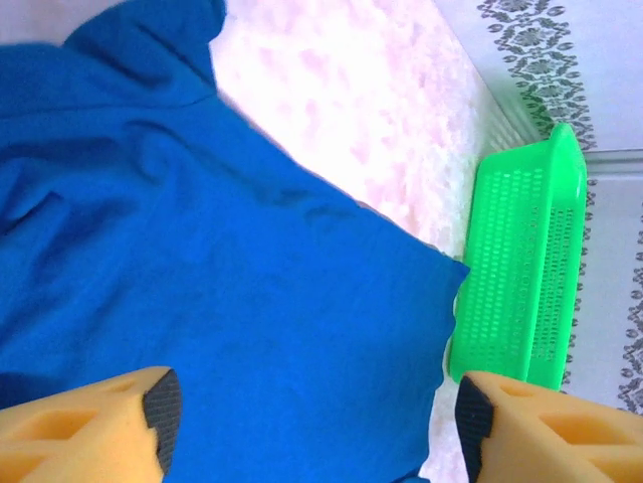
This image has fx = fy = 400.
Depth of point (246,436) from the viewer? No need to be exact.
10 inches.
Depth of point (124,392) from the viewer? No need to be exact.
3 inches.
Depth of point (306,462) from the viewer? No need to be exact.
12 inches.
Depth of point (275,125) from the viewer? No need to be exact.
10 inches.
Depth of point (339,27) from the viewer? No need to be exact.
11 inches.
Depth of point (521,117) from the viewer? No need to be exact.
23 inches.
